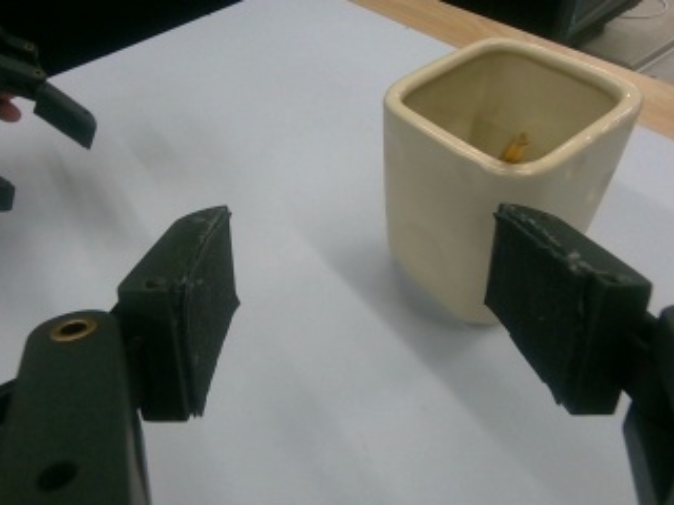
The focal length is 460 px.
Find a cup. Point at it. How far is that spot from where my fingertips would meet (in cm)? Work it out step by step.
Where the fingertips would meet: pixel (366, 279), depth ~ 11.2 cm
Cup: pixel (504, 167), depth ~ 15.9 cm
Forward = object depth - fingertip depth = 15.9 - 11.2 = 4.7 cm
Right of the fingertips ~ 5.2 cm
Down from the fingertips ~ -3.6 cm
Straight-line distance = sqrt(forward**2 + right**2 + down**2) = sqrt(4.7**2 + 5.2**2 + (-3.6)**2) = 7.9 cm
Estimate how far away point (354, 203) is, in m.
0.308
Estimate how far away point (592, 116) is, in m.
0.197
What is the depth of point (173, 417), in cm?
8.0
